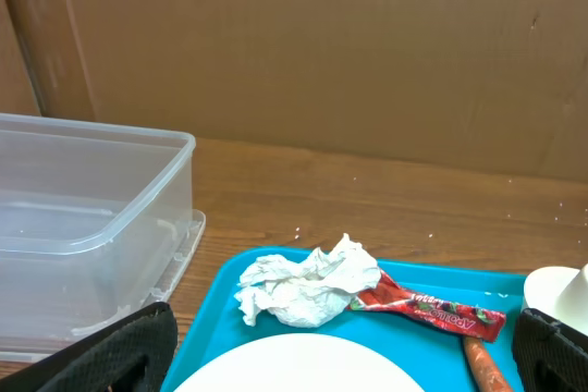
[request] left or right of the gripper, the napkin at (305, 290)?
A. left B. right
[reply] A. left
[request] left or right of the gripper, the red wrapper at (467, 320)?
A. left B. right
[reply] B. right
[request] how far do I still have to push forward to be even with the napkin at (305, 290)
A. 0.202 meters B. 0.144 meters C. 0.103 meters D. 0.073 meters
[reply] B. 0.144 meters
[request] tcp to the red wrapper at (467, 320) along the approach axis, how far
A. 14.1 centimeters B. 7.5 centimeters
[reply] A. 14.1 centimeters
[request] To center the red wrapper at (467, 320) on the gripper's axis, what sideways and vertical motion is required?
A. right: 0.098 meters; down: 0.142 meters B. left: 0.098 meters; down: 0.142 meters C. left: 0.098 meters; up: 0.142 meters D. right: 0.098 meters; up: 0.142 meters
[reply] A. right: 0.098 meters; down: 0.142 meters
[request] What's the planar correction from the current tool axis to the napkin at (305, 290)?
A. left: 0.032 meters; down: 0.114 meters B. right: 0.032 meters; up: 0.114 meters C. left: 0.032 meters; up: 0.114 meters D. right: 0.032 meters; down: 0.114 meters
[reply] A. left: 0.032 meters; down: 0.114 meters
